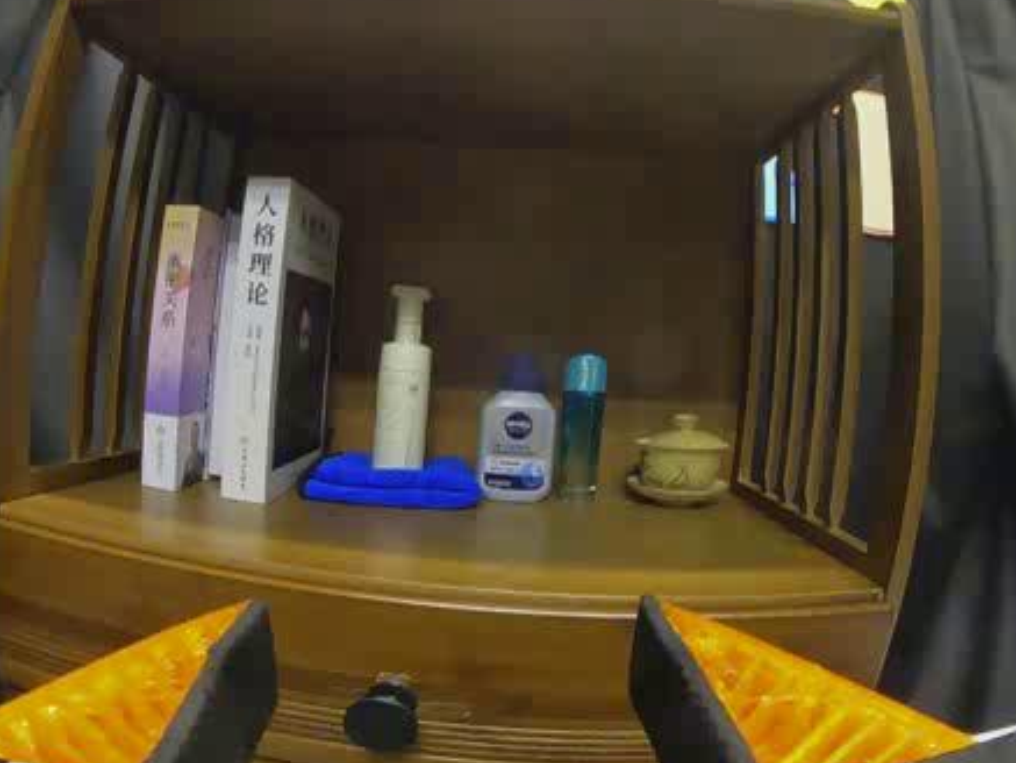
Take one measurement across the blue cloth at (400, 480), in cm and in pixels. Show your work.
Physical size ≈ 12.6 cm
Edge pixels: (313, 476), (478, 484)
Size in the image = √((478 − 313)² + (484 − 476)²) = 165 px
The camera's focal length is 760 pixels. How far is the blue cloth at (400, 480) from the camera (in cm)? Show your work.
Distance = focal length × physical size ÷ size in the image = 760 × 12.6 ÷ 165 = 58.0 cm
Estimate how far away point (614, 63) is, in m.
0.524
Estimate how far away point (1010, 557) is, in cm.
92.2
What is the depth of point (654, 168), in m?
0.750
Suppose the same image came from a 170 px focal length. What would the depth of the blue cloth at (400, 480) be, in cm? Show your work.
Distance = focal length × physical size ÷ size in the image = 170 × 12.6 ÷ 165 = 13.0 cm
